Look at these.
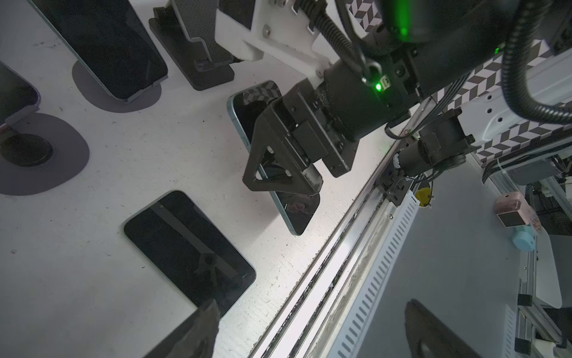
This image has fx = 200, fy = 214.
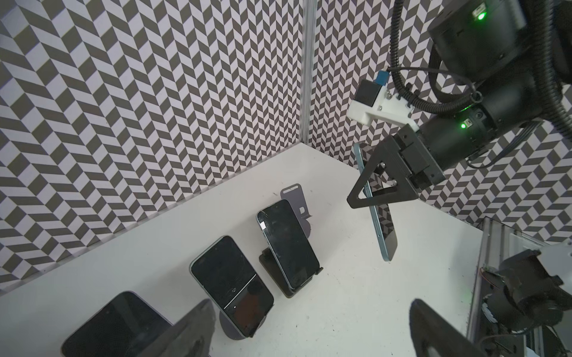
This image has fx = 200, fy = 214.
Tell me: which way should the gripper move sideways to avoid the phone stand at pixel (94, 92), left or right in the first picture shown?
right
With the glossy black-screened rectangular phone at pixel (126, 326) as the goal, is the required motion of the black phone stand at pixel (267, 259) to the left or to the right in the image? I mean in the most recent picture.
left
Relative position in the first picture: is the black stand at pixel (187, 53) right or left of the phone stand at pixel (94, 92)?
right
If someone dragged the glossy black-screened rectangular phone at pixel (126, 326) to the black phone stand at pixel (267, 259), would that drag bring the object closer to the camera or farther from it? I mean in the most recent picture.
farther
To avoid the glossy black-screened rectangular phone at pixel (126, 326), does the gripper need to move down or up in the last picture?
up
